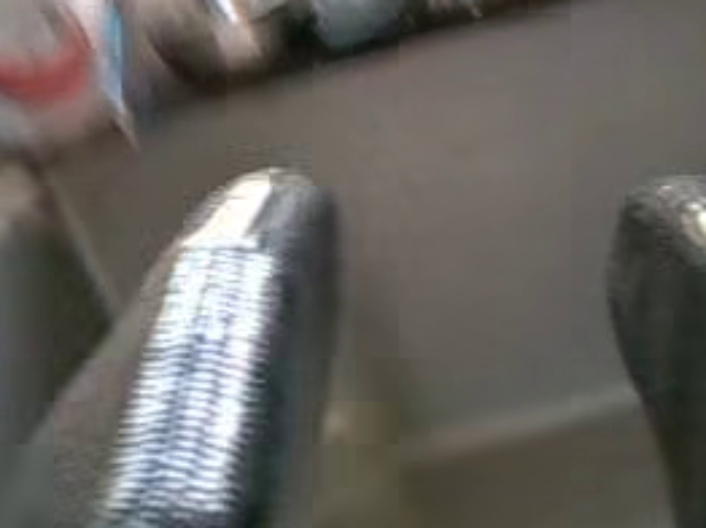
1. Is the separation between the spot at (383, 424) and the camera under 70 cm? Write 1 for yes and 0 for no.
1
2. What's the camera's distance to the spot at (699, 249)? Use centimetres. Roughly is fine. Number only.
8
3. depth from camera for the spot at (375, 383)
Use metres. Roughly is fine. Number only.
0.56
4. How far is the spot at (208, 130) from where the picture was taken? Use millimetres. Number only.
501
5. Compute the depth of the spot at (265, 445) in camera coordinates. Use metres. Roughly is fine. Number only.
0.06
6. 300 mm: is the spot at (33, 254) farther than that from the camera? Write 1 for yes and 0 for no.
1
